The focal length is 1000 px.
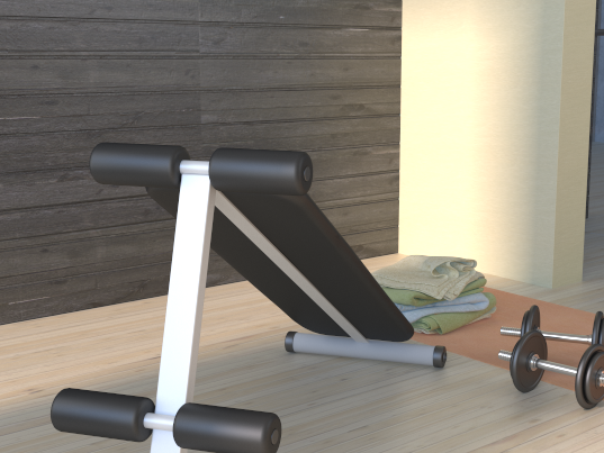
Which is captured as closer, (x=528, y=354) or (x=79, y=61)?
(x=528, y=354)

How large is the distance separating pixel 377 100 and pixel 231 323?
138 cm

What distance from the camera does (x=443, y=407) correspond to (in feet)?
8.58

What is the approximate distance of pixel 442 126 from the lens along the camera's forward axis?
4241 millimetres

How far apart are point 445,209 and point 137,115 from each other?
1.40 metres

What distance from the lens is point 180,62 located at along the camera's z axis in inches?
146

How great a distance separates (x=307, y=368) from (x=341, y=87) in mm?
1619

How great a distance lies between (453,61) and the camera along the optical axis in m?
4.14

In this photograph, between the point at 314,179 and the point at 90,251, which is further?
the point at 314,179

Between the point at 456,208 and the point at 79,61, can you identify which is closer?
the point at 79,61

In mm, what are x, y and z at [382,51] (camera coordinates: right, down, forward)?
(352, -761, 4317)

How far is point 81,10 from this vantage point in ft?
11.3

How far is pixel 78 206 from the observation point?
3549 mm

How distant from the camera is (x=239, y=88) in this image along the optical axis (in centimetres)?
389

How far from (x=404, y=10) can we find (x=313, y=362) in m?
1.95

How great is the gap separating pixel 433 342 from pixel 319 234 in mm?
1195

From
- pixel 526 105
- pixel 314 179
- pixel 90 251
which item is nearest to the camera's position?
pixel 90 251

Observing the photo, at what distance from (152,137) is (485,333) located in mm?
1396

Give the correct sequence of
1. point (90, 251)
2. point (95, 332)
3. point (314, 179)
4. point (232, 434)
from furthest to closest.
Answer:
point (314, 179) → point (90, 251) → point (95, 332) → point (232, 434)

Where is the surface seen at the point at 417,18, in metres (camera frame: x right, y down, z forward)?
(0.50, -0.90, 4.28)

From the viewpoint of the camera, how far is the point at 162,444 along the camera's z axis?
73.6 inches

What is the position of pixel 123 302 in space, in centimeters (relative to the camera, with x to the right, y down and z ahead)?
(-65, 28, 371)

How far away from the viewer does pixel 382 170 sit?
442cm
